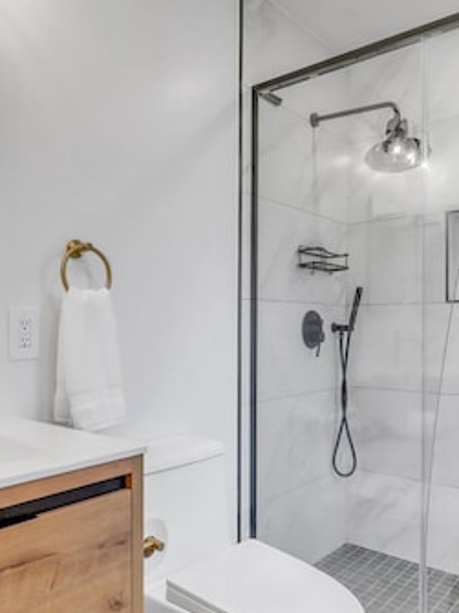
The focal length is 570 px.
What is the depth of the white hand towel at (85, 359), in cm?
153.3
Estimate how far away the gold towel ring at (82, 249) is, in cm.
161.0
